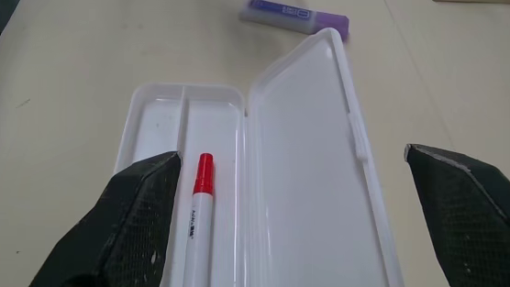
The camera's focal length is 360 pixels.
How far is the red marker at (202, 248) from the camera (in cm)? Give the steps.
Physical size ≈ 1.5 cm
Opposite edges: (187, 247), (211, 249)
Apparent size = √((211 − 187)² + (249 − 247)²) = 24 px
Depth = focal length × physical size ÷ apparent size = 360 × 1.5 ÷ 24 = 22.5 cm
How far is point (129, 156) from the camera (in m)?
0.259
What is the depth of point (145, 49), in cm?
33.1
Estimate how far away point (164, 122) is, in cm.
28.0
